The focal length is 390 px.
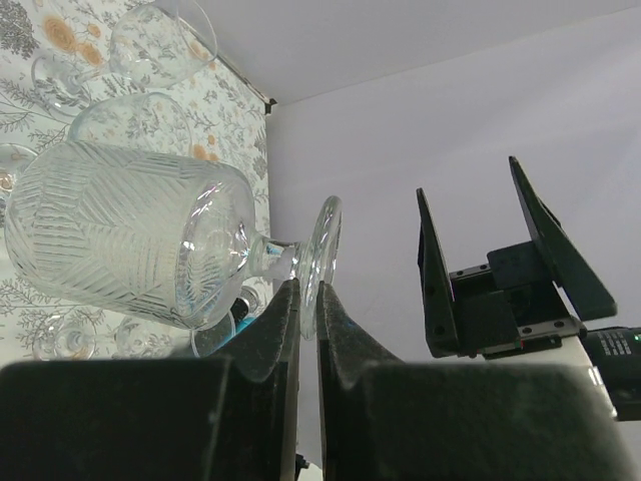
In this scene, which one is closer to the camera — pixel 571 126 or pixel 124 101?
pixel 124 101

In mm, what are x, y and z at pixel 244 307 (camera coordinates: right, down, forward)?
(-117, 108, 678)

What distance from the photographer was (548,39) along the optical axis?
77.3 cm

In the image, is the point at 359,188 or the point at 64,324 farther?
the point at 359,188

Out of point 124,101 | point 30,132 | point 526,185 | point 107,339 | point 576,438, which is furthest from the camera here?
point 124,101

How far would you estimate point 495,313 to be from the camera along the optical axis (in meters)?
0.285

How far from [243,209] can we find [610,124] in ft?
2.597

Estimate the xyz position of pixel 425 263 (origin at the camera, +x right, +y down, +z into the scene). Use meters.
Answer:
(0.087, 0.015, 0.305)

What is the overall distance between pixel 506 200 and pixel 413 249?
196mm

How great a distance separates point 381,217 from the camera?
0.845 metres

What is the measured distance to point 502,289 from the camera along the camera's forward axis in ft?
0.985

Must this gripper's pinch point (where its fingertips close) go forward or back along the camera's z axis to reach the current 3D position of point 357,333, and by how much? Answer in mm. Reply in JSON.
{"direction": "back", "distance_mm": 55}

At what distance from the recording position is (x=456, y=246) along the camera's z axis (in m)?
0.760

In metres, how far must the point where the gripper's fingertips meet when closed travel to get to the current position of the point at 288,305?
0.034

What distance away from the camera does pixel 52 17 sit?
0.458 meters

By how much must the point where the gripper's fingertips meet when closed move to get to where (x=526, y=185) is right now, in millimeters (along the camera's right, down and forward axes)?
(155, -60, 132)

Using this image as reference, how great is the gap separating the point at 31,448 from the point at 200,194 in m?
0.113

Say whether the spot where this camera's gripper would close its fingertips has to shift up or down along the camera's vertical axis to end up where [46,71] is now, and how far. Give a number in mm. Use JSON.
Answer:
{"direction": "up", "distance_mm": 213}

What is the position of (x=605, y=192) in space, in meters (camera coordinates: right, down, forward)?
(0.500, -0.087, 0.662)

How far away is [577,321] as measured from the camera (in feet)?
0.861

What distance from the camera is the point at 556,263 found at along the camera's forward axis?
263mm

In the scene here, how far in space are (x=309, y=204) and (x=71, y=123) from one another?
54.2cm

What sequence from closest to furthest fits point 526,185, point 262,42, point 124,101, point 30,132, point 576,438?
point 576,438
point 526,185
point 30,132
point 124,101
point 262,42

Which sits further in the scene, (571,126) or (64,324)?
(571,126)

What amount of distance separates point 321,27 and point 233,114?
0.243 m

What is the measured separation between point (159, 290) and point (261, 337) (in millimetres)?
61

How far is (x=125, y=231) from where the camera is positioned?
5.20 inches
